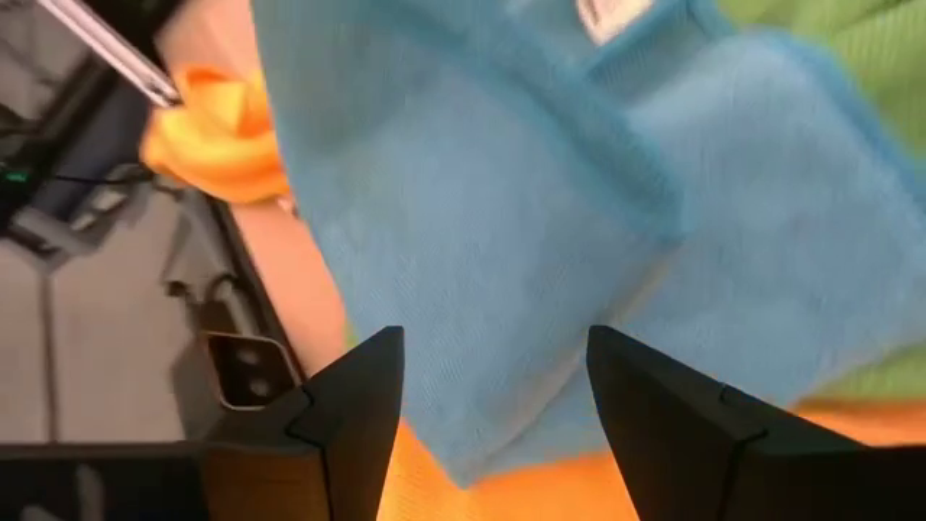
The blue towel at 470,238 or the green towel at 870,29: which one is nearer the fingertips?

The blue towel

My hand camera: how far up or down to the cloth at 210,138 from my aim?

30 millimeters up

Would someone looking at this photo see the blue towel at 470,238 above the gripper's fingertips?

Yes

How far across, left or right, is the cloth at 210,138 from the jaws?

152 millimeters left

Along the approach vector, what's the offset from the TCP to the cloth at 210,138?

~176 millimeters

